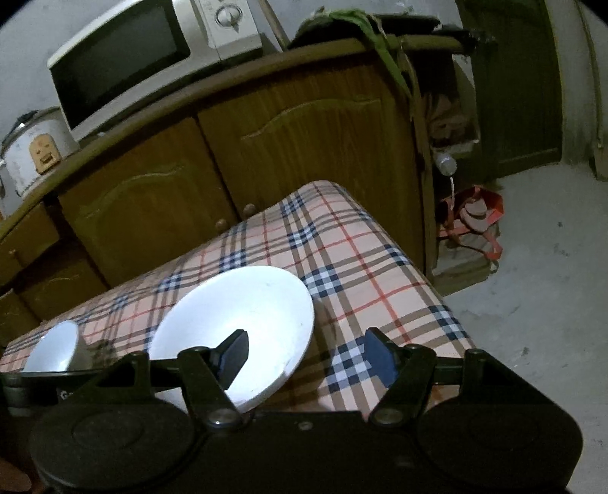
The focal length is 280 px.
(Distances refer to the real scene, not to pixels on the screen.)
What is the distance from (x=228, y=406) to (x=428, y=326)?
0.189m

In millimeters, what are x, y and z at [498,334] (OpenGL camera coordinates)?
(511, -182, -608)

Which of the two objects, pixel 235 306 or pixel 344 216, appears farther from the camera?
pixel 344 216

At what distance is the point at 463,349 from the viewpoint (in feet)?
0.598

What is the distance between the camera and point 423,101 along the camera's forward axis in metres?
0.561

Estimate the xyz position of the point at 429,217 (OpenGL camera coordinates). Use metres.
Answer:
(0.296, 0.115, -0.622)

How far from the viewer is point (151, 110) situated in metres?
0.385

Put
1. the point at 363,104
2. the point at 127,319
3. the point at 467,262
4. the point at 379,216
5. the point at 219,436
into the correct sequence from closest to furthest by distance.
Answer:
the point at 219,436
the point at 127,319
the point at 363,104
the point at 379,216
the point at 467,262

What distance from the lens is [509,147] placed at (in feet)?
3.540

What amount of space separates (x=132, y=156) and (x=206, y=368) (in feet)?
1.666

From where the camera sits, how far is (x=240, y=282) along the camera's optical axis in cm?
26.1

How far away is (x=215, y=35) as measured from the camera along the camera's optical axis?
37.9 centimetres

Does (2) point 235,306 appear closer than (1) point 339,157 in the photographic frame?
Yes

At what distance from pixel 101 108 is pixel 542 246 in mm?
1363

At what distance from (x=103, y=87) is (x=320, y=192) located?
512mm

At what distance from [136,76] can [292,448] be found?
0.633 m

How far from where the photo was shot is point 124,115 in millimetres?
455

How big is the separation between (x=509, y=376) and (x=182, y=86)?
639 millimetres

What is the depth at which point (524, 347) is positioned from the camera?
0.545 metres

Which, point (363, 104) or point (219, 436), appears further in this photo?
point (363, 104)

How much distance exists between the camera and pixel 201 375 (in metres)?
0.073

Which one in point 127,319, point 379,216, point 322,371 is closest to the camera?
point 322,371

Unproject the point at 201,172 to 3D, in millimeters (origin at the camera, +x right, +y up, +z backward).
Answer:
(-187, 167, -466)
